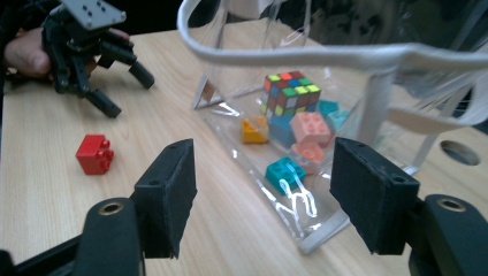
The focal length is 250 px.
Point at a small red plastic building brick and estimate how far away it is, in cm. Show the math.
Location: (93, 153)
Opposite edges: (94, 135), (94, 174)
Apparent span = 174 - 135 = 39 px
Actual span: about 4.2 cm
Distance from the camera = focal length * actual span / apparent span = 250 * 4.2 / 39 = 26.9 cm
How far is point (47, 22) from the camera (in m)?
0.294
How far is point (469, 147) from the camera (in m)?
0.362
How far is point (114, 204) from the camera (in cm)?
6.6
